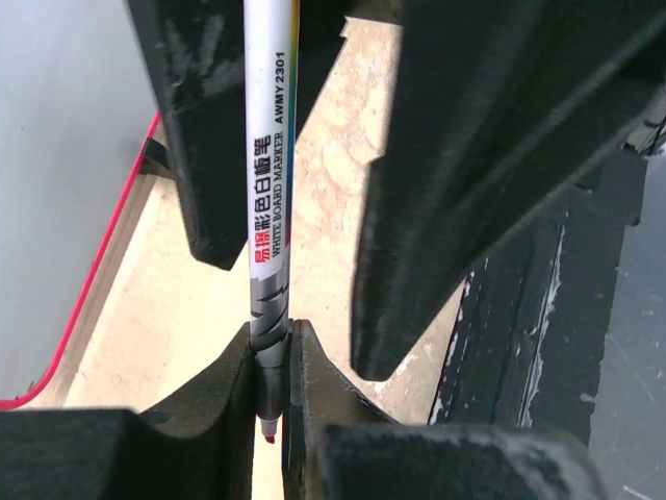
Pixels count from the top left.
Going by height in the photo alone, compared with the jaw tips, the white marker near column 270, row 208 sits higher.
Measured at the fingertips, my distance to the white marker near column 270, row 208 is 60mm.
